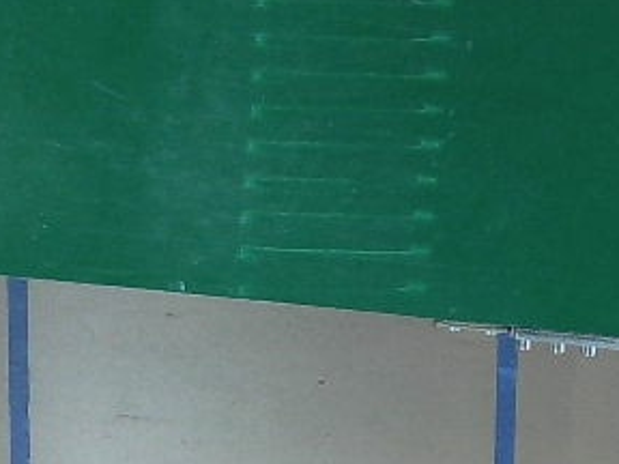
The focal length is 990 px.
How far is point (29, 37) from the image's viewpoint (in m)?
0.45

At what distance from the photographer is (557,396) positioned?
18.91 inches

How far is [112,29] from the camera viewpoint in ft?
1.46

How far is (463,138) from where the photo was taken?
1.378 ft

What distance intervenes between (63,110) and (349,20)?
4.99 inches

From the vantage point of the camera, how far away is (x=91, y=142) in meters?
0.44

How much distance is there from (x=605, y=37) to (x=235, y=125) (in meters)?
0.16

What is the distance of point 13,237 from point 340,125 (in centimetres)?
14.7

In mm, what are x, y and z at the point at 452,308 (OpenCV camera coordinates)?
(60, 32, 417)

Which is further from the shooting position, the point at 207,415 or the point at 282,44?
the point at 207,415

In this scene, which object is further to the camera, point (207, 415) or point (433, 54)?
point (207, 415)

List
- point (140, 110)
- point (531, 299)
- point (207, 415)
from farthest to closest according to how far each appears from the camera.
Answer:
1. point (207, 415)
2. point (140, 110)
3. point (531, 299)

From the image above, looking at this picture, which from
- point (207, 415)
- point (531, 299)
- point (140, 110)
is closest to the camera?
point (531, 299)

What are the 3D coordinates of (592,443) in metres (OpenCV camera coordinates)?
(0.140, 0.105, 0.478)

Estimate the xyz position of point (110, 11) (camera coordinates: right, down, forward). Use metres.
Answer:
(-0.082, -0.092, 0.444)

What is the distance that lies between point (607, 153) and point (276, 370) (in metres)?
0.20

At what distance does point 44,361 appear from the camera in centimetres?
51.8

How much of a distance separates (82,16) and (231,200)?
0.326 ft

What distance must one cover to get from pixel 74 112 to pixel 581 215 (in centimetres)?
21.9

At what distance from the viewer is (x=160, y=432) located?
509 mm

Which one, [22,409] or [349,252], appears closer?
[349,252]

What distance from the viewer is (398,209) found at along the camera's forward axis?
423 millimetres

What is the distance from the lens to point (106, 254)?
1.442 feet
